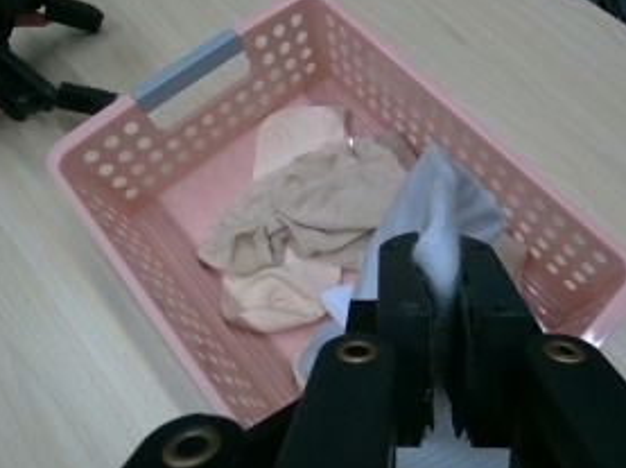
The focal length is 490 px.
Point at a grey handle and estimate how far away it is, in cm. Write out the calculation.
Pixel: (188, 71)
Edges: (139, 103), (238, 36)
Size in the image = √((238 - 139)² + (103 - 36)²) = 120 px
Actual size ≈ 7.7 cm
Depth = focal length · actual size / size in the image = 490 · 7.7 / 120 = 31.4 cm
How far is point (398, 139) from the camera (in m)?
0.364
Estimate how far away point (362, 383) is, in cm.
6.5
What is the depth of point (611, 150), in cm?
37.8
